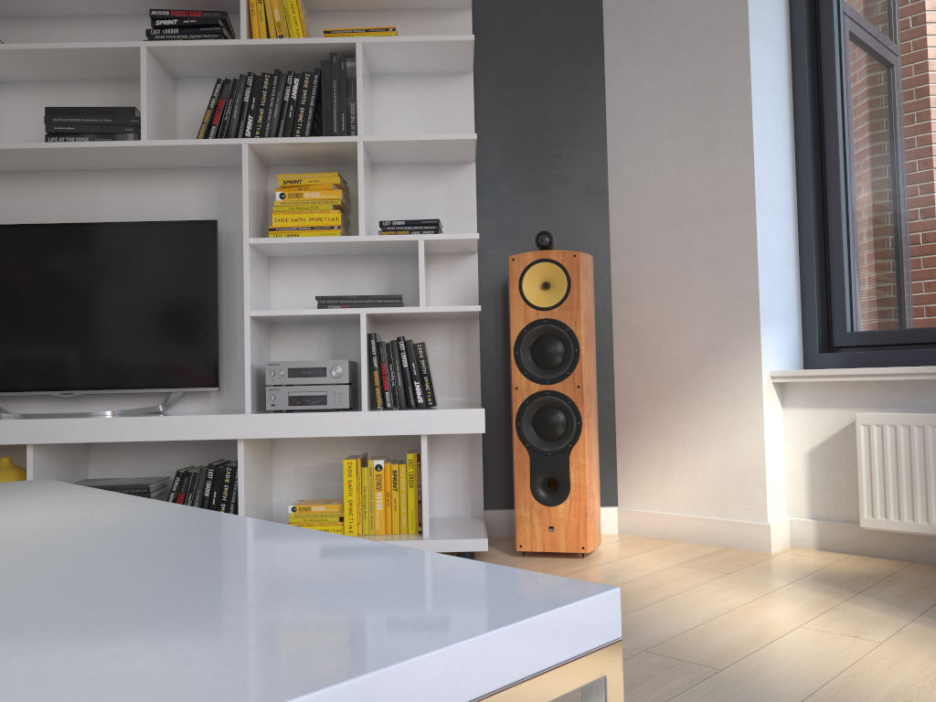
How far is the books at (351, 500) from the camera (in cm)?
282.4
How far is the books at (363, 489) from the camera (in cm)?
282.6
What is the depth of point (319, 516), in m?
2.804
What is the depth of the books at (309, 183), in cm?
298.3
